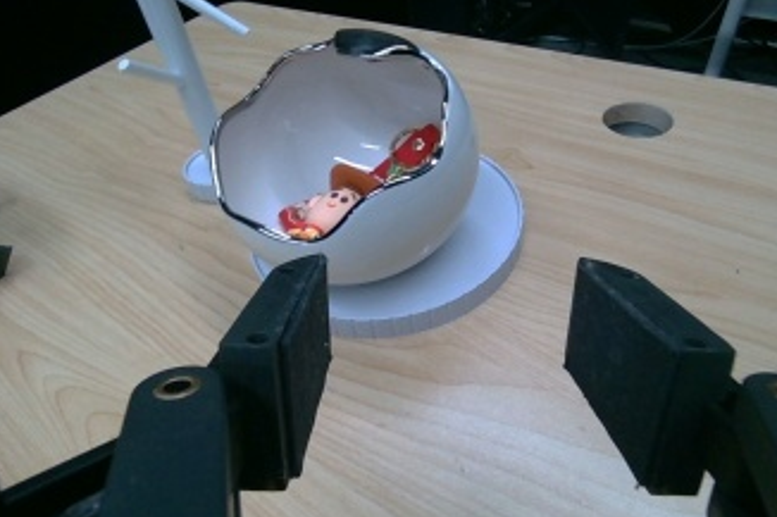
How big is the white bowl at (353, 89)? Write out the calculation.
True size ≈ 12.4 cm
Edge pixels: (256, 254), (443, 67)
Apparent size = √((443 − 256)² + (254 − 67)²) = 264 px
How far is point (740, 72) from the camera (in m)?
1.623
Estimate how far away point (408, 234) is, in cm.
23.1
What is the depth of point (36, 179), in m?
0.423
